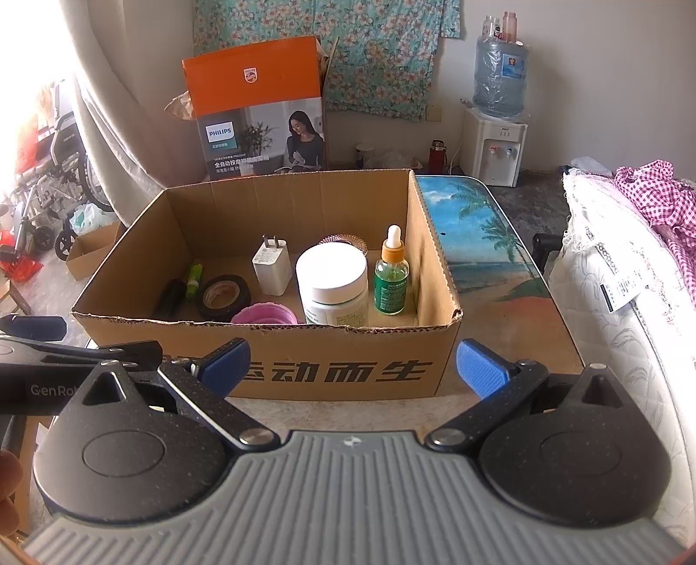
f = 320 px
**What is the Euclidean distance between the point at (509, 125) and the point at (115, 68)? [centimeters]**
~175.9 centimeters

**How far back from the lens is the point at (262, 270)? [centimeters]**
~34.0 centimeters

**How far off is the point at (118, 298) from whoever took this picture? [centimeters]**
~26.2 centimeters

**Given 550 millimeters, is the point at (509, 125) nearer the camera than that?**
no

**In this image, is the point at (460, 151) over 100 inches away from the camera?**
no

